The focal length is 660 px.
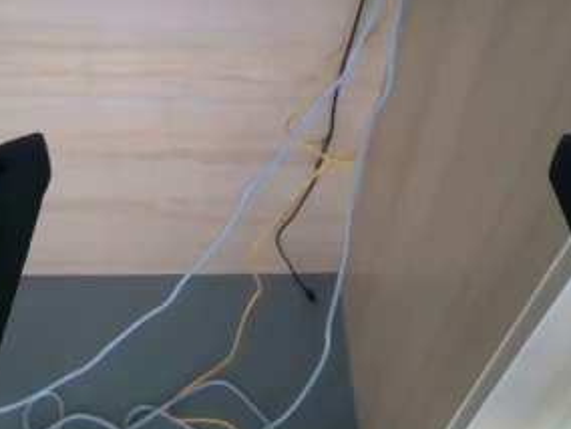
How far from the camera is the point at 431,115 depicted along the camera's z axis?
2.331 feet

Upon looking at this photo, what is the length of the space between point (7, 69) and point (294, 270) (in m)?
0.590

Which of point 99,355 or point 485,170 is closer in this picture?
point 485,170

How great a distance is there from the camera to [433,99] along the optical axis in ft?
2.303

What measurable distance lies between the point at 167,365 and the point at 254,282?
207 millimetres

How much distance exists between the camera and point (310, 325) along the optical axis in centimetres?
115.1

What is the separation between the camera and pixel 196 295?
116.5 cm

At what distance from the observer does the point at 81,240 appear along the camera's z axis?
3.671 feet

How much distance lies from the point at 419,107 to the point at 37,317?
2.427 feet

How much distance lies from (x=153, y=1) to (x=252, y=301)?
0.563 metres

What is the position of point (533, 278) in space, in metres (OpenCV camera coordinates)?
(0.183, 0.048, 0.510)

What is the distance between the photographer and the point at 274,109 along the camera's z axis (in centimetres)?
93.1

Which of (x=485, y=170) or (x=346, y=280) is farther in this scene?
(x=346, y=280)

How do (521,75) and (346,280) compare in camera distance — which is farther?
(346,280)

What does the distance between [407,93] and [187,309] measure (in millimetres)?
565

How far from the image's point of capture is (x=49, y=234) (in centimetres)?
110.0

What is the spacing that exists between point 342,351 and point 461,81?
61.7 centimetres

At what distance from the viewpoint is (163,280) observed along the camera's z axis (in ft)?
3.861

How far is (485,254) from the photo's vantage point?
0.590 meters

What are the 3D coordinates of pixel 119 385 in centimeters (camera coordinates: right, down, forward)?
(-26.9, 27.5, 107.2)

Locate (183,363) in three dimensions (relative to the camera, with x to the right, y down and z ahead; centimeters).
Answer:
(-17.0, 24.5, 109.8)

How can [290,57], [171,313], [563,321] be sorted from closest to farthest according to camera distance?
[563,321]
[290,57]
[171,313]

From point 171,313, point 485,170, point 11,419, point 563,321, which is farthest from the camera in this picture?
point 171,313
